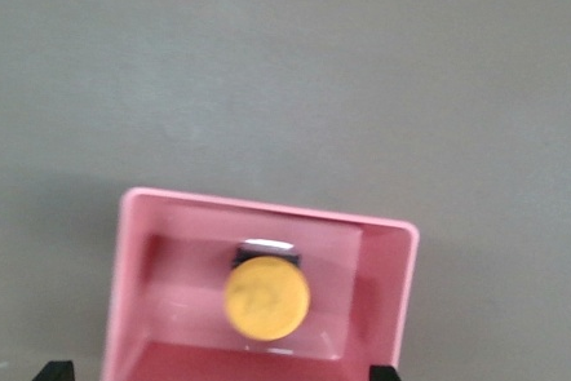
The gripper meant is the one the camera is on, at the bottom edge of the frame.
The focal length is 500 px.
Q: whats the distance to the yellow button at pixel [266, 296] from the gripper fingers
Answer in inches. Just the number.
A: 3
